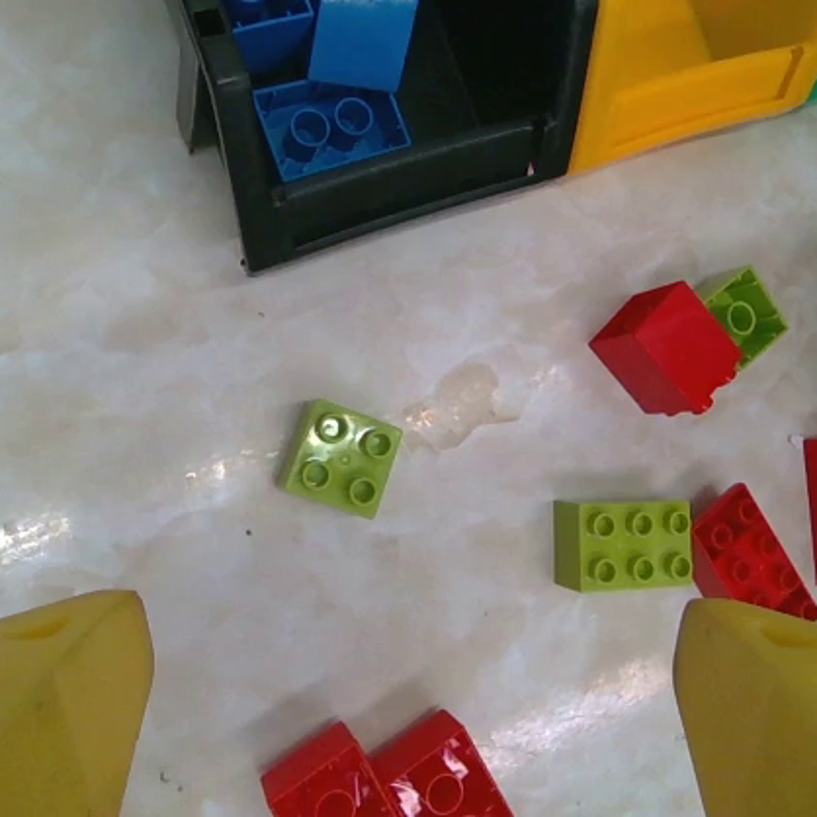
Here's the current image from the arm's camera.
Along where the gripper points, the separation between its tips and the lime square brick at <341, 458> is 141 millimeters.
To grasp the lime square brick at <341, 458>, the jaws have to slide left.
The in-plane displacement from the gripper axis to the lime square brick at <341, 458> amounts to 23 millimeters left and 69 millimeters down.
